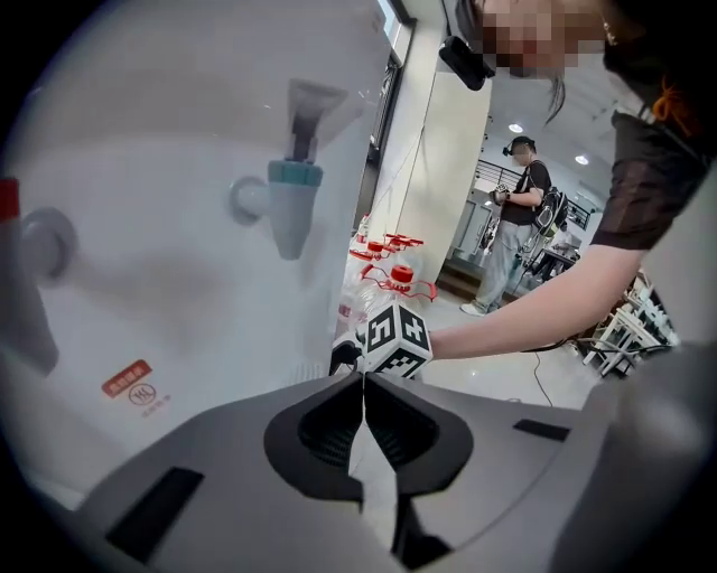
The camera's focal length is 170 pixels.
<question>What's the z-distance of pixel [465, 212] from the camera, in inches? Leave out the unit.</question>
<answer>46.8</answer>
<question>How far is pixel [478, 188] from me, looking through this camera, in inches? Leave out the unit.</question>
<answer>198.7</answer>
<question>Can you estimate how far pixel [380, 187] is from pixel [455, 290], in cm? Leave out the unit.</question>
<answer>134.0</answer>
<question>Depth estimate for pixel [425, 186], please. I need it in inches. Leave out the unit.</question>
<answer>41.5</answer>
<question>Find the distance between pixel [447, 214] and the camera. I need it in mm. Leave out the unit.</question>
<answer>1052</answer>
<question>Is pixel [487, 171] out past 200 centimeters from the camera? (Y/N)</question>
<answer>Y</answer>
